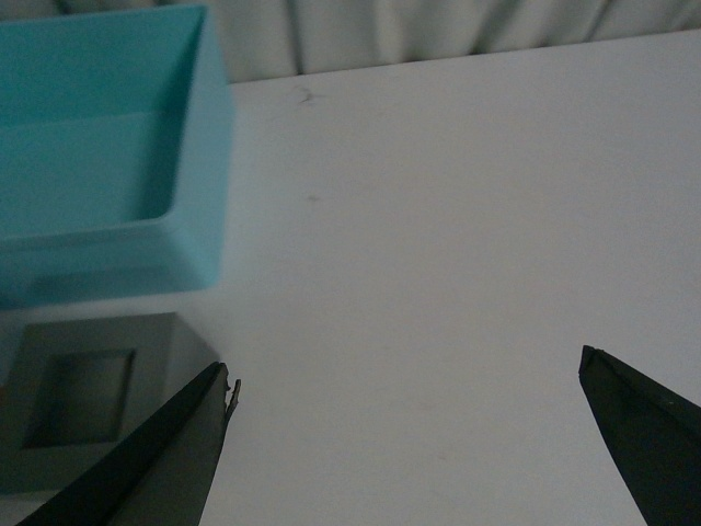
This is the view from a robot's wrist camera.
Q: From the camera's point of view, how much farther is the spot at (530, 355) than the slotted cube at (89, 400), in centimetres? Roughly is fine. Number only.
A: 7
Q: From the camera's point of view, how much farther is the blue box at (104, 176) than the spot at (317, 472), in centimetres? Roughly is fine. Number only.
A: 14
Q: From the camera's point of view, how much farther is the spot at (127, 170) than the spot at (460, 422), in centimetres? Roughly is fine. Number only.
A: 13
